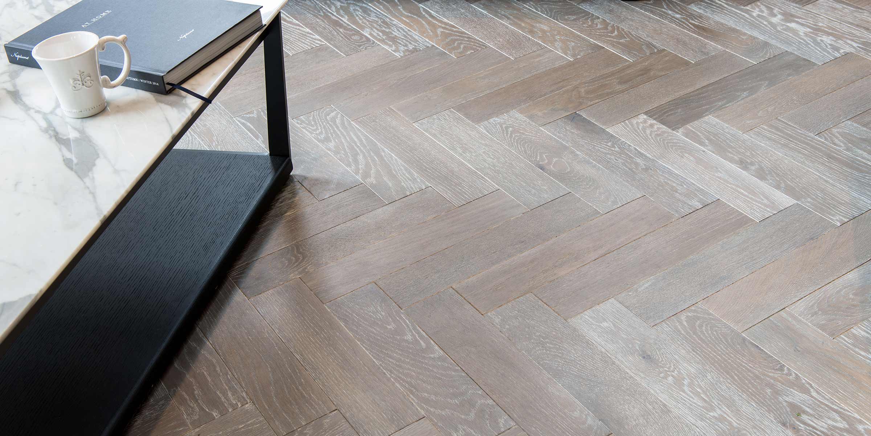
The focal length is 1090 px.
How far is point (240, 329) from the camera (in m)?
1.52
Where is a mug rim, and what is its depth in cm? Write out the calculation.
Location: (64, 35)
Edges: (31, 52), (99, 38)
Span in pixels = √((99 - 31)² + (52 - 38)²) = 69 px
Actual span ≈ 8.2 cm
Distance from the camera = focal length · actual span / span in pixels = 1090 · 8.2 / 69 = 129.5 cm
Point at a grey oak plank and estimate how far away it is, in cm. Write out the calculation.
Location: (337, 242)
Edges: (236, 283), (443, 198)
Span in pixels = √((443 - 236)² + (283 - 198)²) = 224 px
Actual span ≈ 34.5 cm
Distance from the camera = focal length · actual span / span in pixels = 1090 · 34.5 / 224 = 167.9 cm
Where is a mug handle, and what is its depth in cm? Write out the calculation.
Location: (125, 60)
Edges: (115, 37), (116, 87)
Span in pixels = √((116 - 115)² + (87 - 37)²) = 50 px
Actual span ≈ 6.1 cm
Distance from the camera = focal length · actual span / span in pixels = 1090 · 6.1 / 50 = 133.0 cm
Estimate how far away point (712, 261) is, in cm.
163.1
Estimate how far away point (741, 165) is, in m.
1.85
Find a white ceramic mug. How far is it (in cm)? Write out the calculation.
Location: (78, 70)
Edges: (60, 34), (99, 112)
Span in pixels = √((99 - 60)² + (112 - 34)²) = 87 px
Actual span ≈ 10.3 cm
Distance from the camera = focal length · actual span / span in pixels = 1090 · 10.3 / 87 = 129.0 cm
